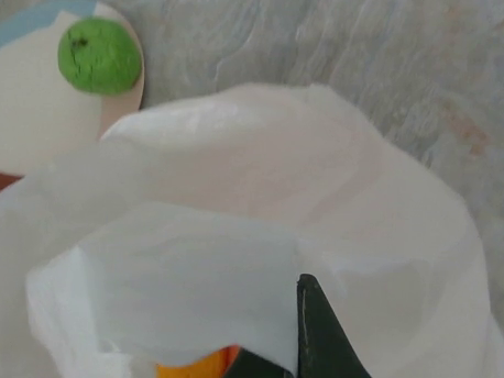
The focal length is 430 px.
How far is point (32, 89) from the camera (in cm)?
45.1
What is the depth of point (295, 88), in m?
0.367
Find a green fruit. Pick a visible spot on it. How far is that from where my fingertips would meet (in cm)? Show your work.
Where the fingertips would meet: pixel (295, 298), depth ≈ 9.5 cm
Green fruit: pixel (99, 55), depth ≈ 37.1 cm
Ahead = object depth - fingertip depth = 37.1 - 9.5 = 27.6 cm
Right of the fingertips ≈ -16.3 cm
Down from the fingertips ≈ -10.9 cm
Total distance = sqrt(ahead^2 + right^2 + down^2) = sqrt(27.6^2 + (-16.3)^2 + (-10.9)^2) = 33.9 cm
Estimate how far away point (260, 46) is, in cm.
41.3
